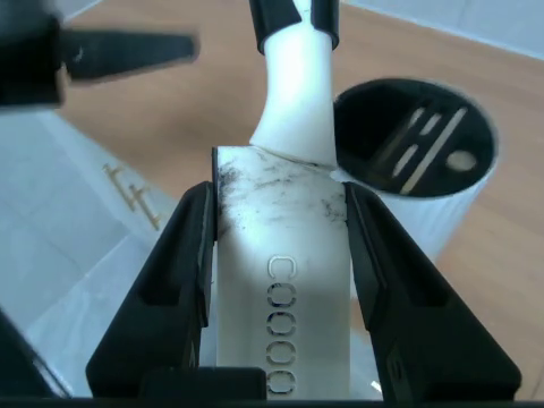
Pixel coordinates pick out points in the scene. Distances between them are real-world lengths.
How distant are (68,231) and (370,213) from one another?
1255mm

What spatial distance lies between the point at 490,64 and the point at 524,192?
0.296 metres

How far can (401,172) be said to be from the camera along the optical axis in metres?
0.318

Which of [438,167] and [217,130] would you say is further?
[217,130]

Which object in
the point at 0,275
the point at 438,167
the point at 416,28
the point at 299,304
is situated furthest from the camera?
the point at 0,275

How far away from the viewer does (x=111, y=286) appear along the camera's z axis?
1.350 m

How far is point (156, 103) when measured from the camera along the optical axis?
27.72 inches

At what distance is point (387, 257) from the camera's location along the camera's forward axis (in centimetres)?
10.9

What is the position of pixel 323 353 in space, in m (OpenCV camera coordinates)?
(0.018, 0.054, 0.133)

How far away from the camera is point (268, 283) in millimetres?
135

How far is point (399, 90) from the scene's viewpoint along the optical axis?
0.366 metres

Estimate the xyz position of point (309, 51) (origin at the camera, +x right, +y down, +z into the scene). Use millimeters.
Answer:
(15, -61, 148)

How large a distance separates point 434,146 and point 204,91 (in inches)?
19.64

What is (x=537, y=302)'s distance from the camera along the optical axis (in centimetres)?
43.4

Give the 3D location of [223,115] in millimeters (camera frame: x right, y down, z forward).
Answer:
(-88, -162, 666)

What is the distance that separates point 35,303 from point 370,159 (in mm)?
1312

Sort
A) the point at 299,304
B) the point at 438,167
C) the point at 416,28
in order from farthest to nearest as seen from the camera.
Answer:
the point at 416,28
the point at 438,167
the point at 299,304

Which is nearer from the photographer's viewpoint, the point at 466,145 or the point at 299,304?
the point at 299,304

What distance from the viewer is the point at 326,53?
151mm

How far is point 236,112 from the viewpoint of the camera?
26.26 inches

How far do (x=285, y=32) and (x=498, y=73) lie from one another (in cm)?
67.7

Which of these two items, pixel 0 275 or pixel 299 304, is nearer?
pixel 299 304

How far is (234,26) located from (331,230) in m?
0.829
